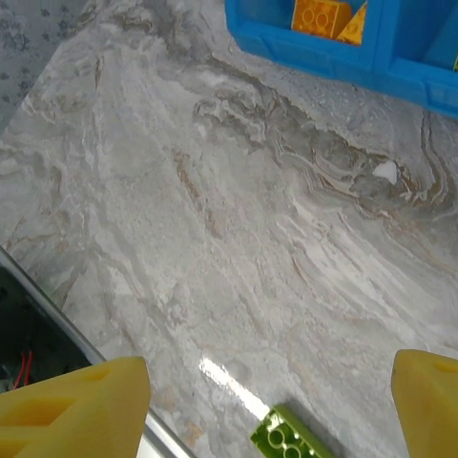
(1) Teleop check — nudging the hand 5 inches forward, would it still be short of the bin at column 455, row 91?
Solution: yes
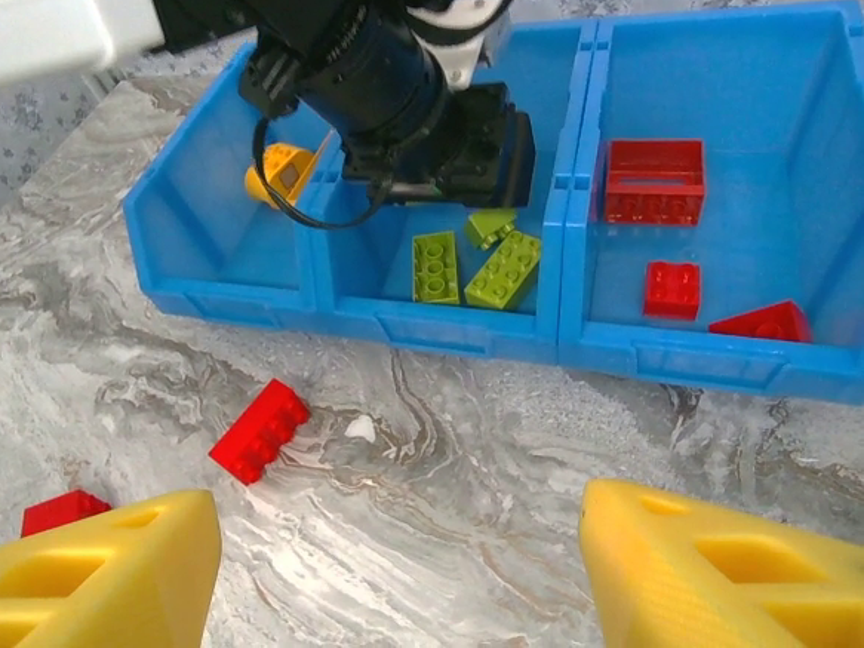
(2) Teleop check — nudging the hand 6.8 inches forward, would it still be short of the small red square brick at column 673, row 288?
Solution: yes
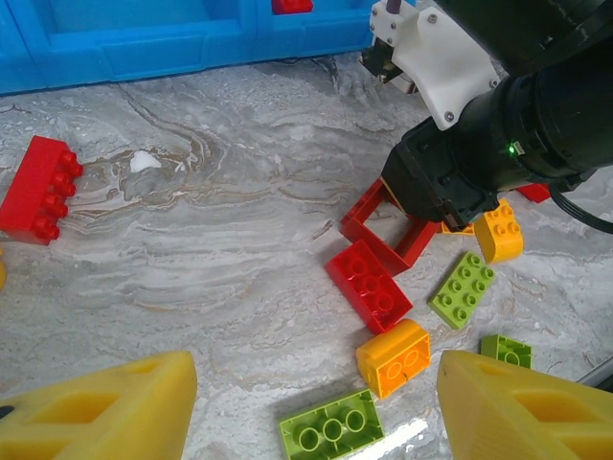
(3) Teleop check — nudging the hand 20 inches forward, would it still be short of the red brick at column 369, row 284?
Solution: no
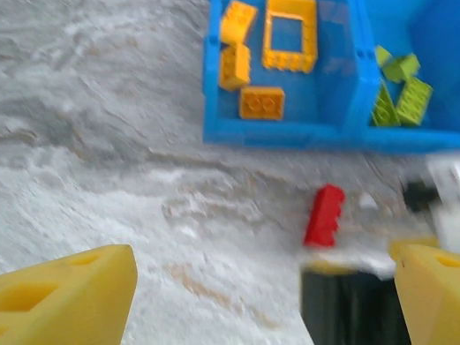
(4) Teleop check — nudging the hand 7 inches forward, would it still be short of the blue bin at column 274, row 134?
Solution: yes
